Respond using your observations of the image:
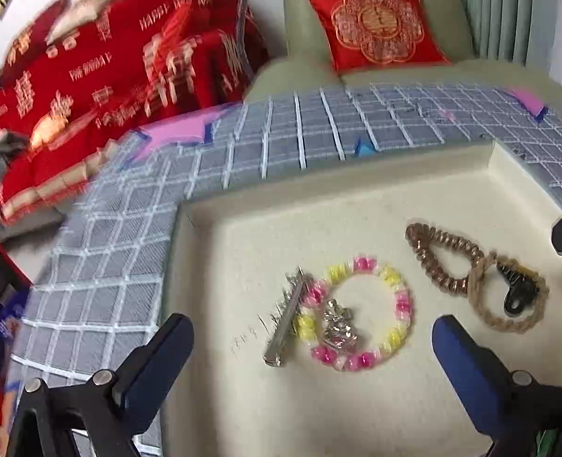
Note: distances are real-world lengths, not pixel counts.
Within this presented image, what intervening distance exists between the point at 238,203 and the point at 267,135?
0.14 meters

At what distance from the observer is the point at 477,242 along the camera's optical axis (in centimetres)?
17.4

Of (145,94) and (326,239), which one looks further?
(145,94)

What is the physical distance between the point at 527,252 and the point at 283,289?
18.4 centimetres

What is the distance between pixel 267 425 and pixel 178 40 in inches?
40.16

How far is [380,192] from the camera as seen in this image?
22.7 cm

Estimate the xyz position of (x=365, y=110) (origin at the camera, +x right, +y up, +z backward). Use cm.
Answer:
(10.6, 15.4, -33.8)

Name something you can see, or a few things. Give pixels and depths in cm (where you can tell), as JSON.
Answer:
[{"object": "silver charm", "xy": [339, 326], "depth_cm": 15.2}, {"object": "cream tray", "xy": [309, 438], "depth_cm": 11.7}, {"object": "brown coil bracelet", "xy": [441, 257]}, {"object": "silver bar clip", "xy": [286, 320], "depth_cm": 15.6}, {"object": "black clasp", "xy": [517, 293], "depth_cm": 12.8}, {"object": "tan braided bracelet", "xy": [482, 311]}]

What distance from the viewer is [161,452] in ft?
0.31

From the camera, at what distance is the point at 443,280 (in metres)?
0.15

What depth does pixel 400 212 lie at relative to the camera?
0.683 ft

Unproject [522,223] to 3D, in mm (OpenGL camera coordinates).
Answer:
(197, 5, -175)

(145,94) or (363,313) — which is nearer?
(363,313)

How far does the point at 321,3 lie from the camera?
0.77 meters

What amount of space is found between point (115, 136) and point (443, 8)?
4.265 ft

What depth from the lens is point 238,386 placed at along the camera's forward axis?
143 mm

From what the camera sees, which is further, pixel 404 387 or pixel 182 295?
pixel 182 295

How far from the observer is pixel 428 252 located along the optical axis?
157 millimetres
